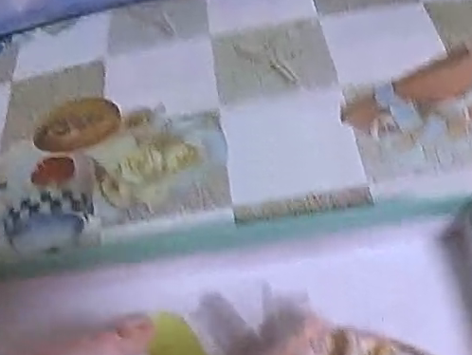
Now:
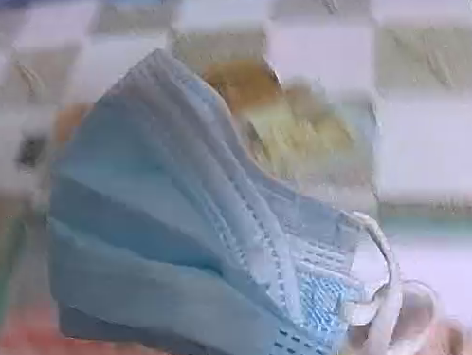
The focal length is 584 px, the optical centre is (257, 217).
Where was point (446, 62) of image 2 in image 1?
[291, 61]
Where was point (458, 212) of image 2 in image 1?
[323, 208]
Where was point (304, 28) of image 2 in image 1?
[142, 54]
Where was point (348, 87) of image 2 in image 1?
[192, 106]
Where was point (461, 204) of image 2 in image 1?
[325, 199]
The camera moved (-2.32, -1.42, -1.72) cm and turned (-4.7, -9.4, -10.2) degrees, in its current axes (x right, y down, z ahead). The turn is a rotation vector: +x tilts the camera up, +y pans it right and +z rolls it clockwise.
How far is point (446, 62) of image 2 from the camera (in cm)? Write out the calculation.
Match in image 1: (291, 61)
Lens distortion: too large to triangulate
Depth by eye ≈ 32.2 cm
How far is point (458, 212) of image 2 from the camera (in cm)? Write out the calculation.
Match in image 1: (323, 208)
Lens distortion: too large to triangulate
Depth by eye ≈ 27.9 cm
